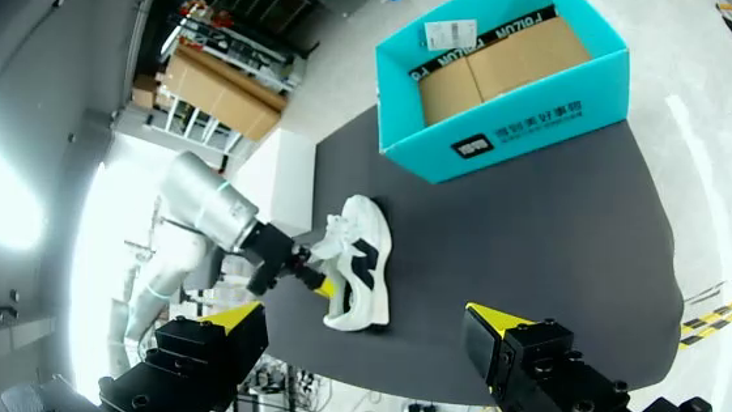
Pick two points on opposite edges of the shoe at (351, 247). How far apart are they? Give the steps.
Actual size ≈ 25.7 cm
Edges: (344, 205), (366, 326)
Size in pixels = √((366 − 344)² + (326 − 205)²) = 123 px
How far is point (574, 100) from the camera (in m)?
0.269
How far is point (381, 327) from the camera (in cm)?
53.0
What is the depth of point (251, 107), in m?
3.232
